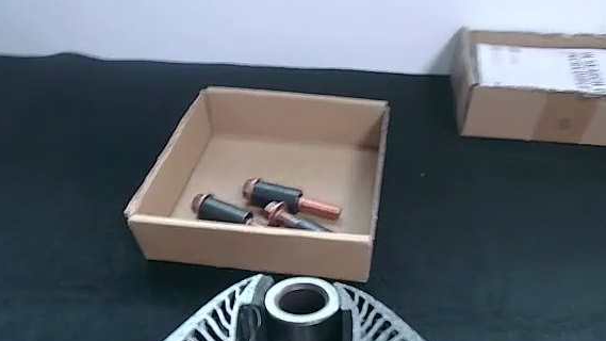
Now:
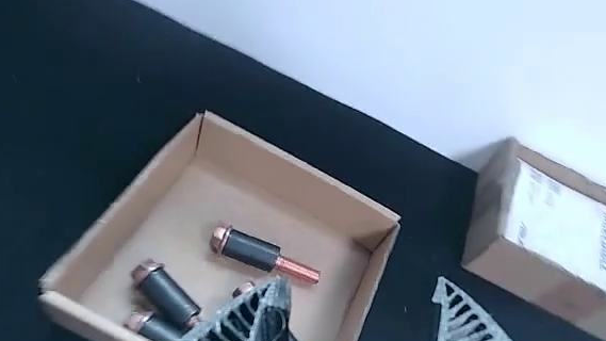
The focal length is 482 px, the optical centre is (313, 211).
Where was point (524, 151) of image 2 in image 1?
[478, 35]
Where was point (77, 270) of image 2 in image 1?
[146, 203]
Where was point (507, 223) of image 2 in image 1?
[478, 75]
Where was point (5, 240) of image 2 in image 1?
[92, 222]
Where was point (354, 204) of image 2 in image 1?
[345, 109]
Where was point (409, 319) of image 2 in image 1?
[429, 184]
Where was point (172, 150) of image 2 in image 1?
[192, 120]
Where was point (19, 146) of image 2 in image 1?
[84, 168]
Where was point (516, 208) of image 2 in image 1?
[482, 68]
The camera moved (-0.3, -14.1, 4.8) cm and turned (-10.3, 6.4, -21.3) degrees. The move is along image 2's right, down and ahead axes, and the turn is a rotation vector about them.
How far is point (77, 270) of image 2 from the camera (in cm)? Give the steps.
Same point in image 1: (146, 203)
Lens distortion: small
Without the rotation = (146, 203) rotated by (10.3, -6.4, 21.3) degrees = (110, 39)
Parallax in y = 39 - 270 = -231 px
Pixels from centre = 39 - 211 = -172 px
Depth = (focal length × move down - pixels from centre × move ahead) / parallax = (482 × (-14.1) - (-172) × 4.8) / (-231) = (-6796.2 - (-825.6)) / (-231) = -5970.6 / (-231) = 25.8 cm
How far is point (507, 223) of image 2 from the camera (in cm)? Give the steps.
Same point in image 1: (478, 75)
Lens distortion: small
Without the rotation = (478, 75) rotated by (10.3, -6.4, 21.3) degrees = (483, 48)
Parallax in y = 48 - 223 = -175 px
Pixels from centre = 48 - 211 = -163 px
Depth = (focal length × move down - pixels from centre × move ahead) / parallax = (482 × (-14.1) - (-163) × 4.8) / (-175) = (-6796.2 - (-782.4)) / (-175) = -6013.8 / (-175) = 34.4 cm
